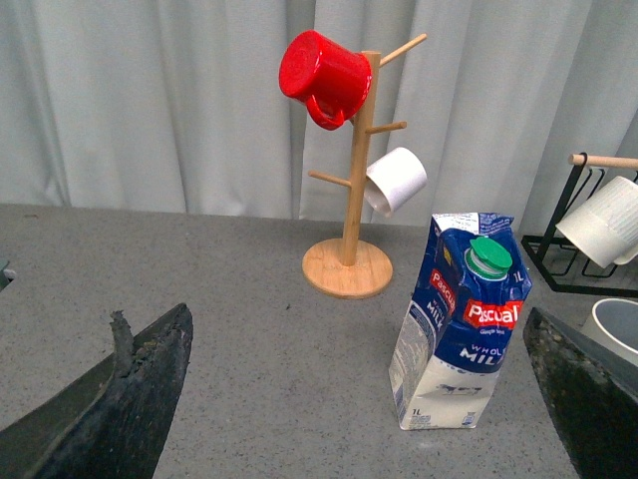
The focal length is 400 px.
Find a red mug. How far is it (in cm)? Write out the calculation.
Pixel: (329, 77)
Endpoints: (282, 60), (363, 101)
Apparent size = √((363 − 282)² + (101 − 60)²) = 91 px
Actual size ≈ 9.3 cm
Distance from the camera = focal length × actual size / apparent size = 400 × 9.3 / 91 = 40.9 cm
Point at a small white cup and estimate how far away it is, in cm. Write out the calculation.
Pixel: (397, 175)
Endpoints: (367, 201), (417, 158)
Apparent size = √((417 − 367)² + (201 − 158)²) = 66 px
Actual size ≈ 8.9 cm
Distance from the camera = focal length × actual size / apparent size = 400 × 8.9 / 66 = 53.9 cm
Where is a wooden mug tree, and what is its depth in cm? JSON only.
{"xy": [344, 266], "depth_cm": 57.2}
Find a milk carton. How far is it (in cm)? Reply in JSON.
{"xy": [473, 288], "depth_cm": 27.2}
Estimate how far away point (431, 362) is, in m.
0.32
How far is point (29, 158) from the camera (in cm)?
65.2
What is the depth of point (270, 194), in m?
0.67
